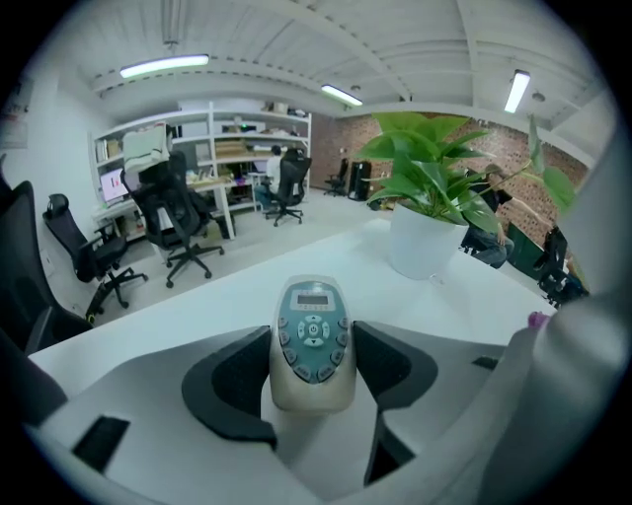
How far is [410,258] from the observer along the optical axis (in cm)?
17.1

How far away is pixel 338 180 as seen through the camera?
14.122 feet

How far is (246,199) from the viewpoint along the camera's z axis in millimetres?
2877

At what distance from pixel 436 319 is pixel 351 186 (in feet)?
14.874

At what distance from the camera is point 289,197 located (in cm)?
206.9

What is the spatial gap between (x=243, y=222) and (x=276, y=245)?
947 millimetres

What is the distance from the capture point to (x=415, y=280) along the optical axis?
7.09 inches

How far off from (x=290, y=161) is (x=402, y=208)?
6.467 ft

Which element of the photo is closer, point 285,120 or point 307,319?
point 307,319

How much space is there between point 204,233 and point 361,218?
2.628 meters

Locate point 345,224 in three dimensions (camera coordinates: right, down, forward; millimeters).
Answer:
(537, -436, 2507)

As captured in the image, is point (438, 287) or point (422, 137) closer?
point (422, 137)

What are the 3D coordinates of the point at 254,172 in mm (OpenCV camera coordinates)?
(-1085, -1426, 2459)

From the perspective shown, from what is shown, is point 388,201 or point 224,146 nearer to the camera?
point 224,146

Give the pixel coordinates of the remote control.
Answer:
(312,339)

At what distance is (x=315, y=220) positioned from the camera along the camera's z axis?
2.549 m

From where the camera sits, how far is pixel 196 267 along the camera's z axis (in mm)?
1258

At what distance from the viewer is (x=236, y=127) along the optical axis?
2016 millimetres
